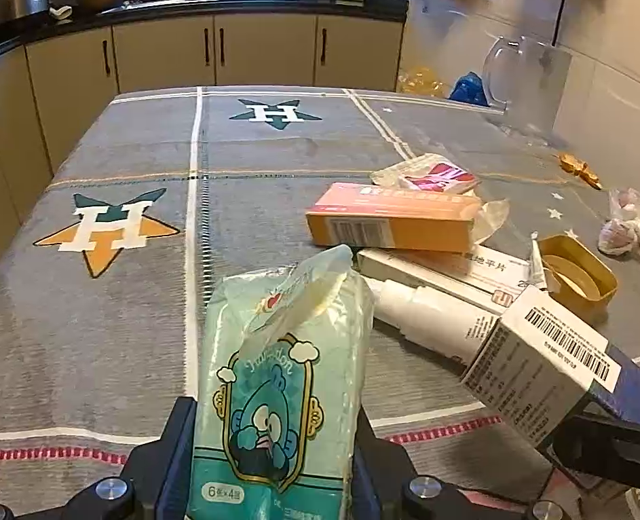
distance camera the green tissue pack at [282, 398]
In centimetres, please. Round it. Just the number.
9
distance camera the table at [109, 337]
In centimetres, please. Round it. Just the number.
19
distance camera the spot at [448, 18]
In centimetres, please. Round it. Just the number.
110
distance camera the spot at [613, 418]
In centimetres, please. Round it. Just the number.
10
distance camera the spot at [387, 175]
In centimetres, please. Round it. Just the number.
36
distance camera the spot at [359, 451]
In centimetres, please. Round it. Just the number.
9
